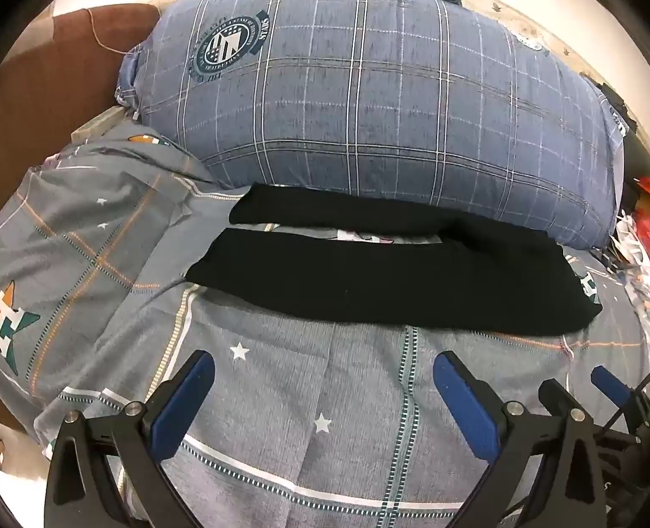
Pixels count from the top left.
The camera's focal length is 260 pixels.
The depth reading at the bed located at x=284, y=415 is 6.8 in.
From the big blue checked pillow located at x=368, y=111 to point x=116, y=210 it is 16.0 in.
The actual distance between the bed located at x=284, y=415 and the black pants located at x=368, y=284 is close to 5.9 in.
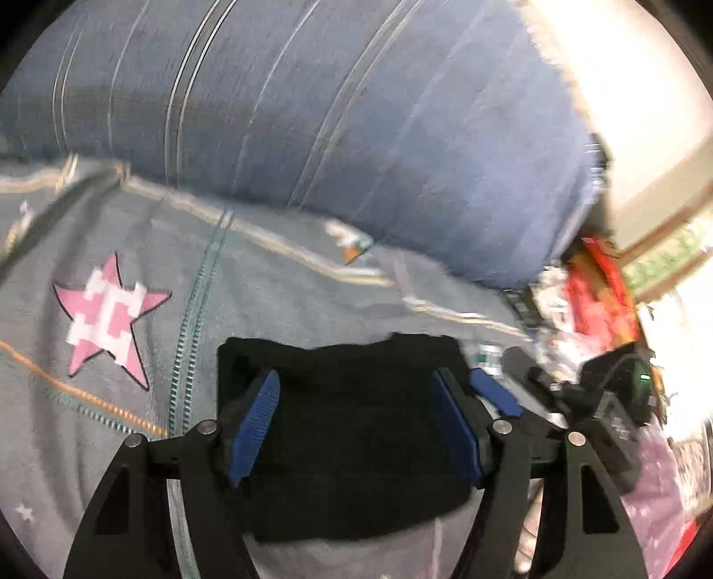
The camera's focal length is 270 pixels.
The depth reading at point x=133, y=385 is 5.2 in.
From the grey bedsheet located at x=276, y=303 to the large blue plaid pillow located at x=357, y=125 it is 7.3 in.
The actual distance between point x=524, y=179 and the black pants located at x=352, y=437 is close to 16.9 in.
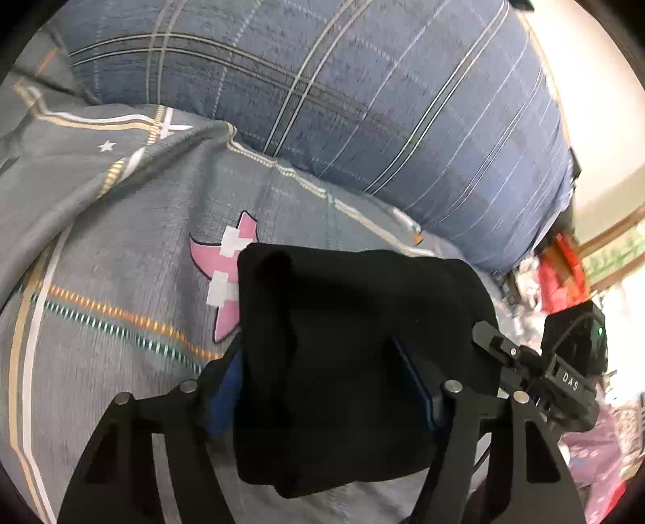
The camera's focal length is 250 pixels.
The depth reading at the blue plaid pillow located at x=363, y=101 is 7.9 in.
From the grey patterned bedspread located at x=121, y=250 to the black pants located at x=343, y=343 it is 5.7 in.
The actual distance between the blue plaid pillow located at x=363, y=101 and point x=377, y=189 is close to 4.8 in.
